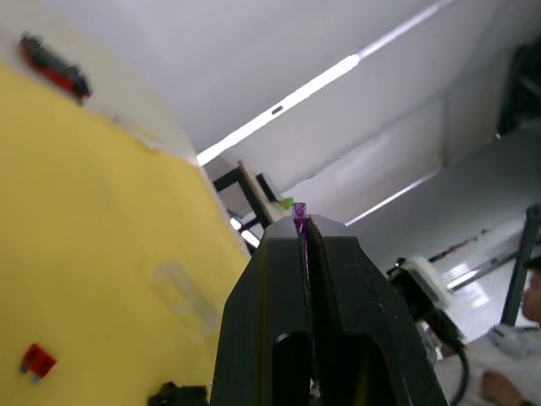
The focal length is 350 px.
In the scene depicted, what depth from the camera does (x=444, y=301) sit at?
0.284m

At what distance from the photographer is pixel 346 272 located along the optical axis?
2.72 inches

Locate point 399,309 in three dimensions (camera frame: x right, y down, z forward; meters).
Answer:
(0.024, 0.019, 0.064)

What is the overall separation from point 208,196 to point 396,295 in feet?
2.630

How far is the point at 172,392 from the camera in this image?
284 mm

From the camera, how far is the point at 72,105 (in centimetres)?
47.4

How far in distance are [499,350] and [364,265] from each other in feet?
3.979

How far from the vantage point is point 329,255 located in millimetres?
72

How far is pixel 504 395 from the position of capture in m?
0.952

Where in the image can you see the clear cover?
[182, 294]

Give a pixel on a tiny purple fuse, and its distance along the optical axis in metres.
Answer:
(300, 210), 0.098 metres

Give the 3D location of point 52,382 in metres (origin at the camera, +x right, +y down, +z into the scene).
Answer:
(-0.132, 0.109, 0.208)

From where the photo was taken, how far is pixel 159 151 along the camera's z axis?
70.1 cm

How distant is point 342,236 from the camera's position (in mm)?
78
